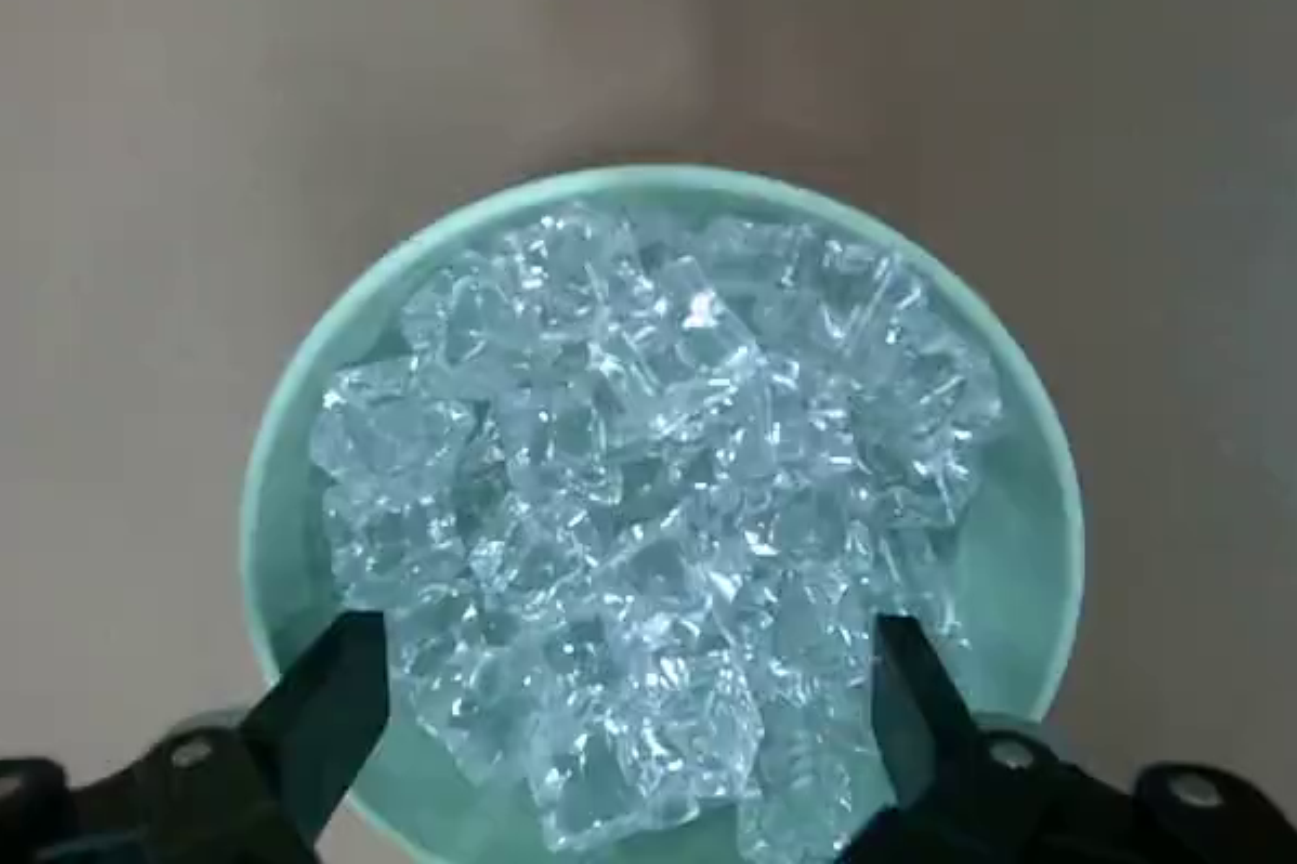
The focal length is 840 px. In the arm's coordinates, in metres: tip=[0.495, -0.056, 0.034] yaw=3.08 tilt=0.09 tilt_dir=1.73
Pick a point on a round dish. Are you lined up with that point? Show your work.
Round dish: pixel (289, 473)
Where the gripper would land: (637, 628)
Error right in the image ≈ -0.055 m
Error up in the image ≈ 0.036 m
Image right, in the arm's axes = (cos(yaw), sin(yaw)) = (cos(3.08), sin(3.08)) = (-0.998, 0.062)
Image up, in the arm's axes = (-sin(yaw), cos(yaw)) = (-0.062, -0.998)
Move = error right * image right + error up * image up = -0.055 * (-0.998, 0.062) + 0.036 * (-0.062, -0.998) = (0.053, -0.039) m
New position = tip + move = (0.495, -0.056) + (0.053, -0.039) = (0.548, -0.095) m
Distance to move = sqrt(0.053^2 + (-0.039)^2) = 0.066 m
Lined up (within 0.02 m)? 0.066 >= 0.02, so no
